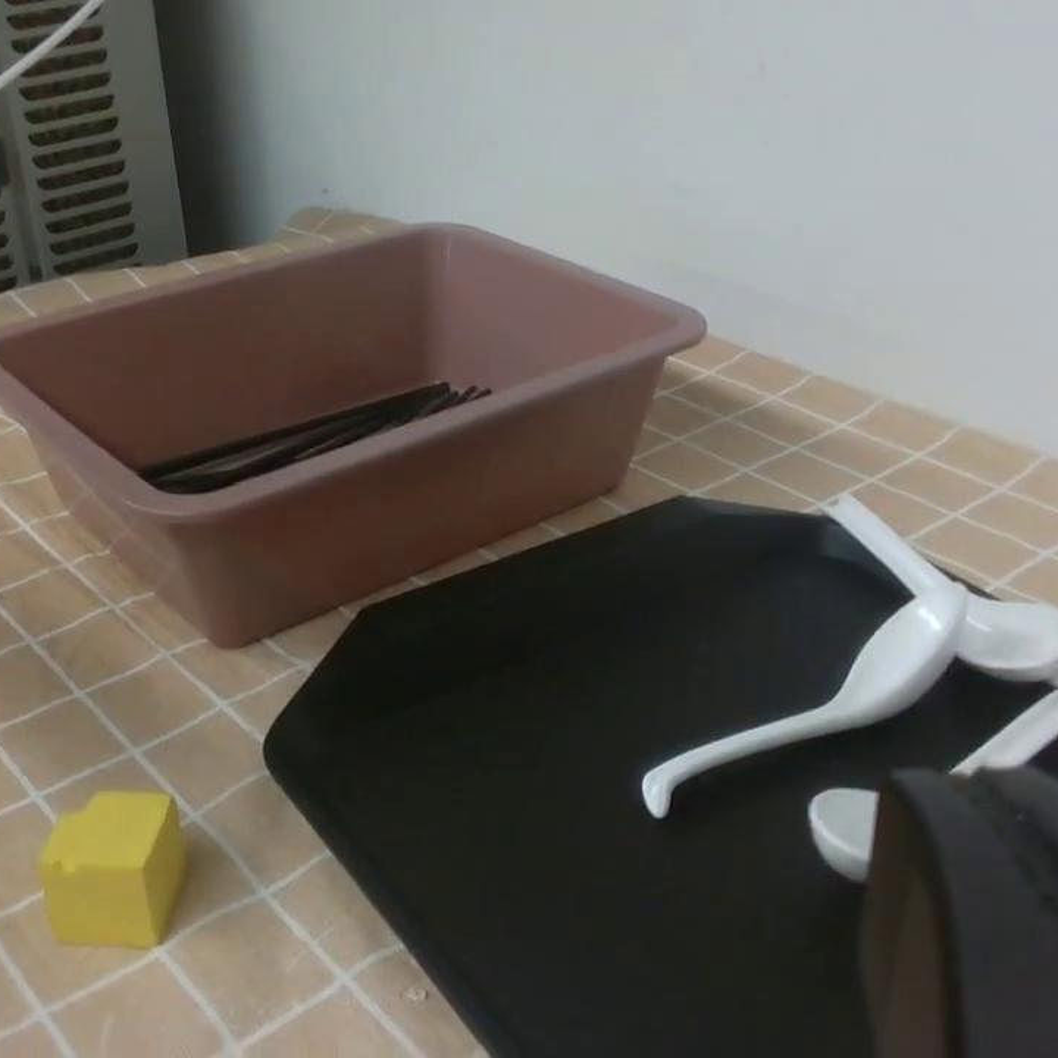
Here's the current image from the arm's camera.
Give me the depth of the tray located at (523, 733). (Unit: cm) Round it. Digits only.
52
In the real world, how wide is the yellow cube located at (115, 867) (cm)? Round it. Digits only.
5
Find the depth of the yellow cube located at (115, 867). (Unit: cm) Round it. Digits only.
43
